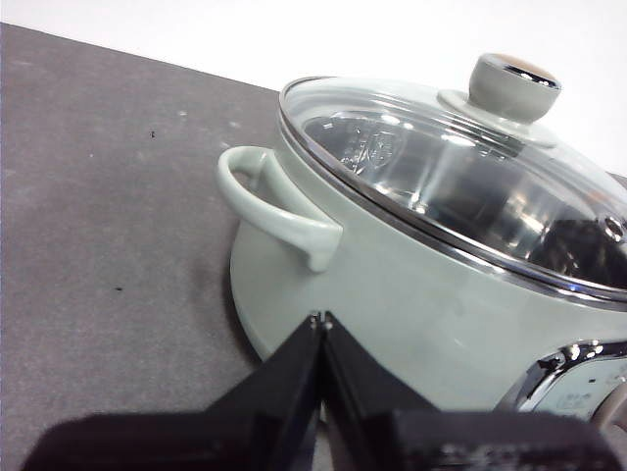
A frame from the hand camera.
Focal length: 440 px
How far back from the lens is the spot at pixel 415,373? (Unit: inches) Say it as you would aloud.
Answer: eight inches
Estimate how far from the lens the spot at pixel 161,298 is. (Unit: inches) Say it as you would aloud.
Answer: eleven inches
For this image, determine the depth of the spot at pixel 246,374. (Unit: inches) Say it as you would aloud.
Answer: ten inches
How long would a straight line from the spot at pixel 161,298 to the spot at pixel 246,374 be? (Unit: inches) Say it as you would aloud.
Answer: three inches
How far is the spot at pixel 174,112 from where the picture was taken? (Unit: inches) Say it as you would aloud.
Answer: twenty-one inches
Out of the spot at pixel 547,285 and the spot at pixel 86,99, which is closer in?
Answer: the spot at pixel 547,285
